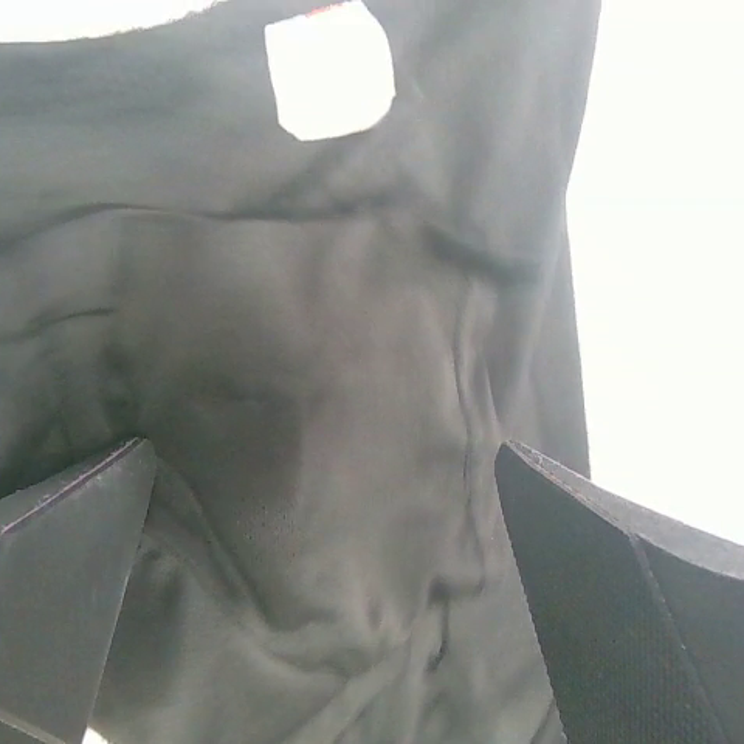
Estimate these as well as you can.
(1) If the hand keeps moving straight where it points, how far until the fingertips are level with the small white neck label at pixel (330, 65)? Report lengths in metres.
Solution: 0.075 m along the approach axis.
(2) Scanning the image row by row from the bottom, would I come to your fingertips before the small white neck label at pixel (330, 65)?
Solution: Yes.
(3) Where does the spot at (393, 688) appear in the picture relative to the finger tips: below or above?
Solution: The spot at (393, 688) appears below the finger tips in the picture.
